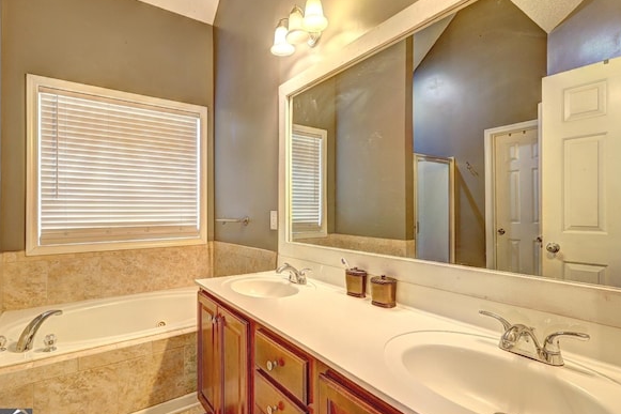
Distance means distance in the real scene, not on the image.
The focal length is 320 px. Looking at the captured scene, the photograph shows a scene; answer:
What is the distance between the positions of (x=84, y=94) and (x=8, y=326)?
168cm

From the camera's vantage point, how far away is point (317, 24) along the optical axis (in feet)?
5.52

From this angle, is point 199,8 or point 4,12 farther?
point 199,8

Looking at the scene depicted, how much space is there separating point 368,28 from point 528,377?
1487mm

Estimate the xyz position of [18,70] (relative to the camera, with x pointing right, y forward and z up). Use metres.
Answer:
(-2.04, 2.20, 0.96)

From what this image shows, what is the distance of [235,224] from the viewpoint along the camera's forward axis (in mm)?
2680

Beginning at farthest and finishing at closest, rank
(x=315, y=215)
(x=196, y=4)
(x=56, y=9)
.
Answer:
(x=196, y=4)
(x=56, y=9)
(x=315, y=215)

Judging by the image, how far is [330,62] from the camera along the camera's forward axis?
1.71 meters

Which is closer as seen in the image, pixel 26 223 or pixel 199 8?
pixel 26 223

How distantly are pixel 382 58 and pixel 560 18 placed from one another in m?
0.70

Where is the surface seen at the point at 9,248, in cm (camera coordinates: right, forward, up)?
(-207, 217, -29)

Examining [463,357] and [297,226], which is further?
[297,226]

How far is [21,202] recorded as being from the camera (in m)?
2.22

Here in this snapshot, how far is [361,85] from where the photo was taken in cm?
164

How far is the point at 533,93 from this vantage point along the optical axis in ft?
3.34

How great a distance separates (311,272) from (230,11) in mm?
2368

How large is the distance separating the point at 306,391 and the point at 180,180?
243 centimetres

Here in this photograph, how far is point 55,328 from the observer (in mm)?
2196

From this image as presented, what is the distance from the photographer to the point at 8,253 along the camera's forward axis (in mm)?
2166

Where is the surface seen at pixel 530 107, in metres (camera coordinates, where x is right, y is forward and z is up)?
(0.70, 1.03, 0.32)

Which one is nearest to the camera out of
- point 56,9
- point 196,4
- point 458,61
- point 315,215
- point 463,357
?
point 463,357

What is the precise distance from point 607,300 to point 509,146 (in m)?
0.52

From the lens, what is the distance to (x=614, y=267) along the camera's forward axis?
840 millimetres
